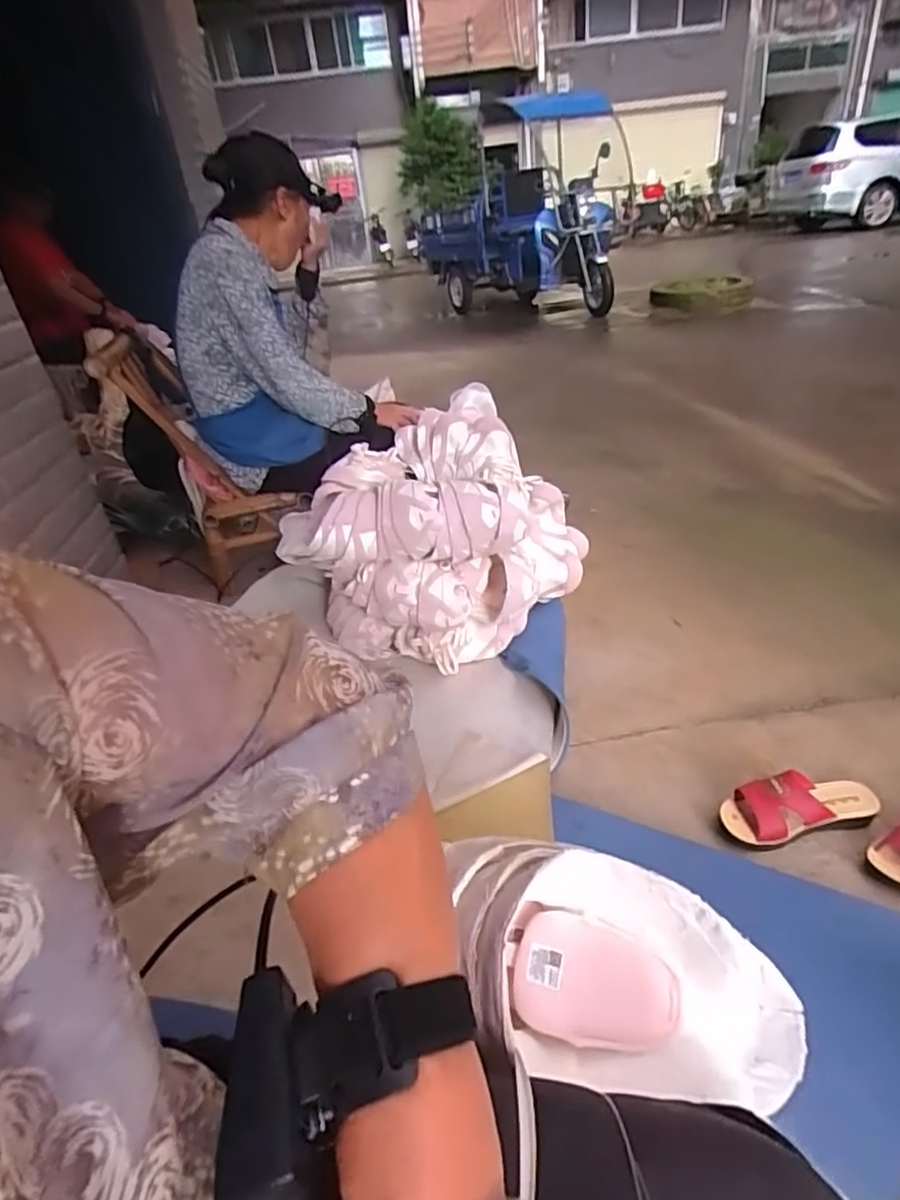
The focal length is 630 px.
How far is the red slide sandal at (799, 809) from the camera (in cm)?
90.7
